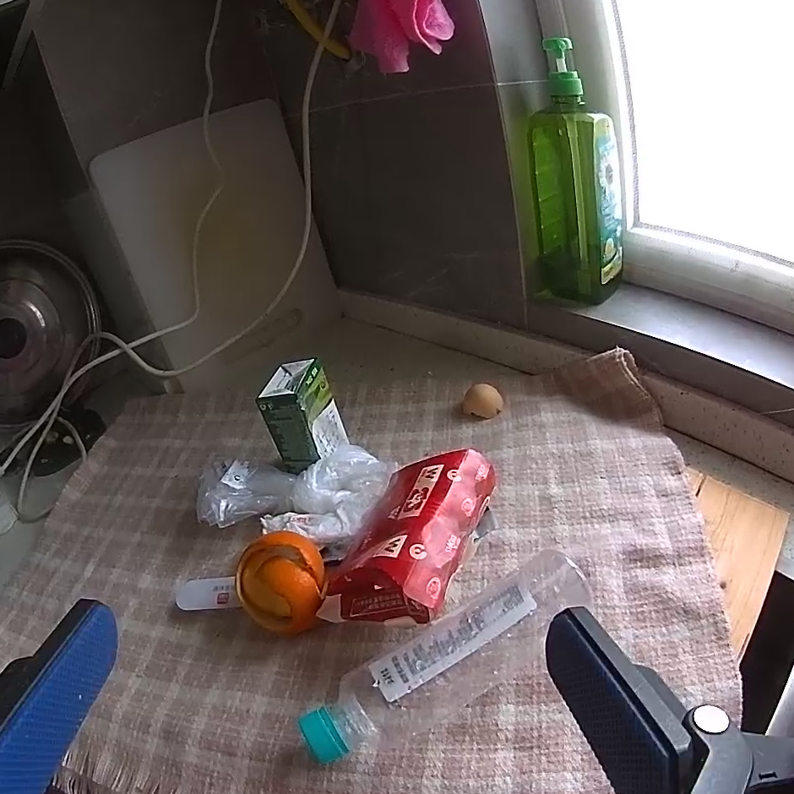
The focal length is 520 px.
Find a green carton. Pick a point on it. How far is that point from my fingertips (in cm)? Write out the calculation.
Where the fingertips would meet: at (332, 594), depth ≈ 12.9 cm
Green carton: at (296, 405), depth ≈ 42.7 cm
Forward = object depth - fingertip depth = 42.7 - 12.9 = 29.8 cm
Right of the fingertips ≈ -2.7 cm
Down from the fingertips ≈ -7.5 cm
Total distance = √(forward² + right² + down²) = √(29.8² + (-2.7)² + (-7.5)²) = 30.8 cm
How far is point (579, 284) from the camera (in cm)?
49.5
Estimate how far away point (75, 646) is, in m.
0.091
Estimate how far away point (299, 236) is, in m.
0.698
